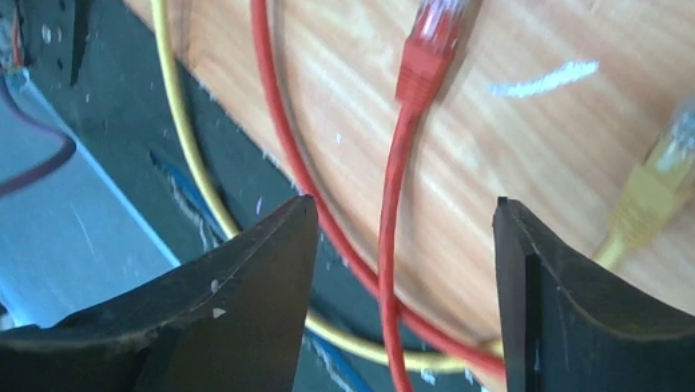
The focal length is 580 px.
Prompt: Is the yellow plug located at (x=656, y=196) left or right of the fingertips from this viewpoint?
Response: right

Prompt: Could you check whether the gripper is right or left of the red plug located at (x=440, y=22) in this image?
Response: left

Prompt: Will moving the gripper forward by 7 cm overshoot the red plug located at (x=440, y=22) at the fingertips?
Response: Yes

